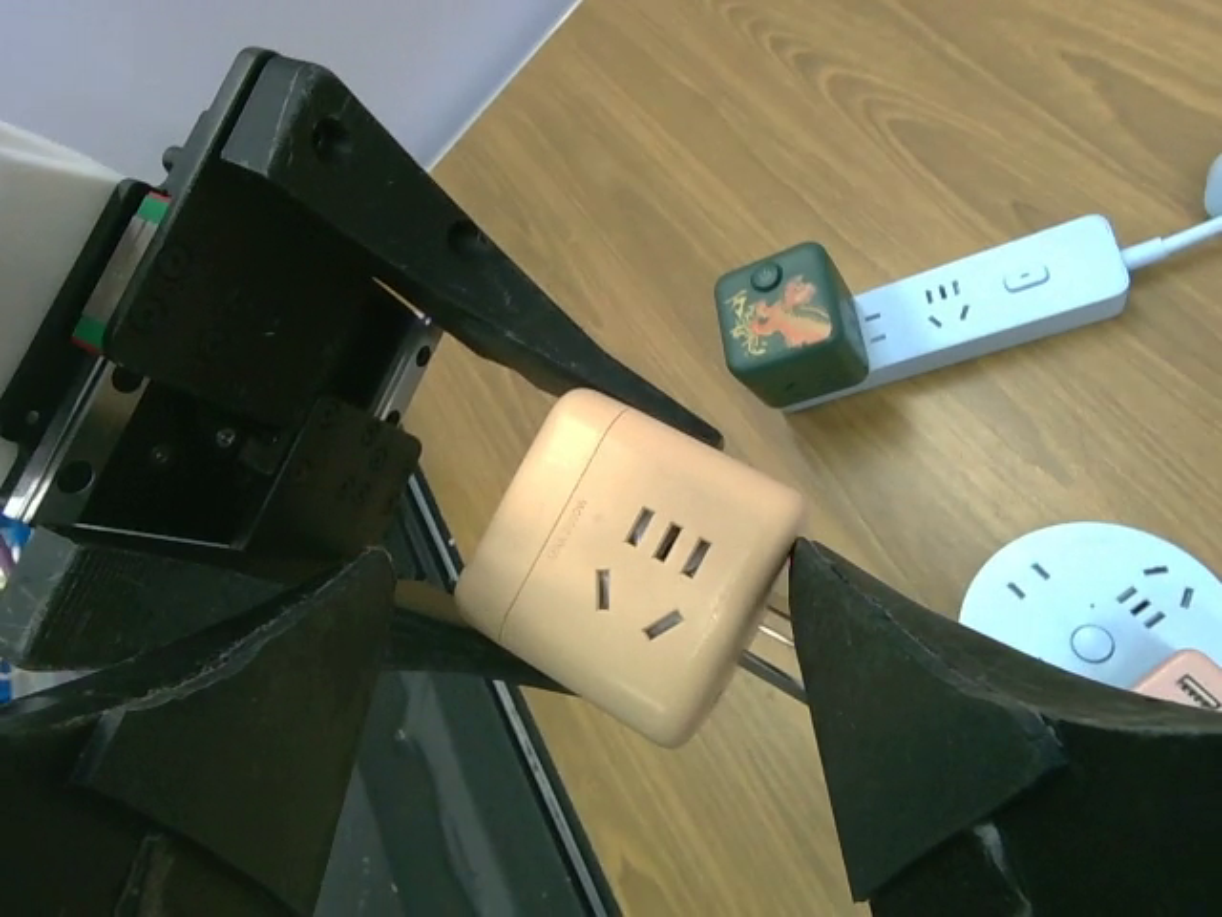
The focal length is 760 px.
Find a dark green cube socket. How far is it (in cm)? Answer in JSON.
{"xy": [787, 310], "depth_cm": 34.7}
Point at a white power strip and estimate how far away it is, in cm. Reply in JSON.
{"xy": [1054, 281], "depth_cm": 34.3}
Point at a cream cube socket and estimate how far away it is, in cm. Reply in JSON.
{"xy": [634, 549], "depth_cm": 15.2}
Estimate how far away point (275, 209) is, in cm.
14.5
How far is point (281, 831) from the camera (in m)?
0.100
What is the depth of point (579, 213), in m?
0.556
